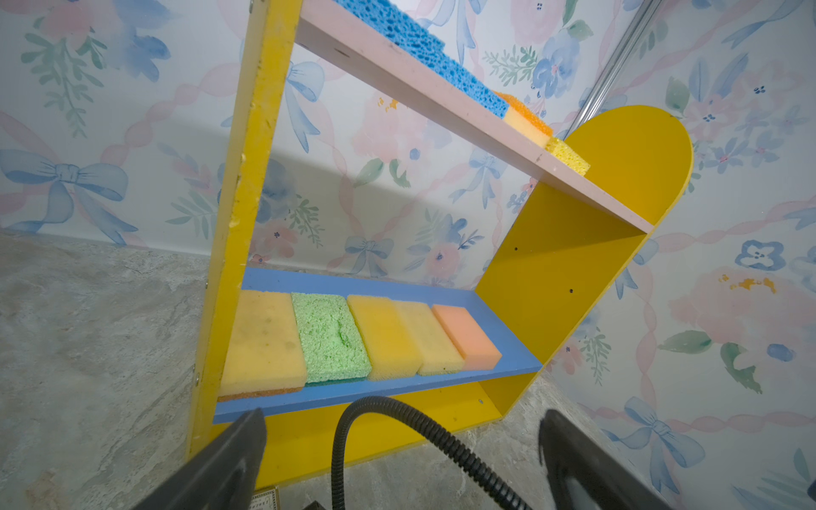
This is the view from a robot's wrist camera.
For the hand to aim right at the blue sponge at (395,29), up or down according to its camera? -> up
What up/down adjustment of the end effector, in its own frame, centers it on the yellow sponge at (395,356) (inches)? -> down: 5.7
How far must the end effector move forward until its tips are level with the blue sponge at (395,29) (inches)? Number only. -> 5.2
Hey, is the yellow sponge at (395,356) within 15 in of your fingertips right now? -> Yes
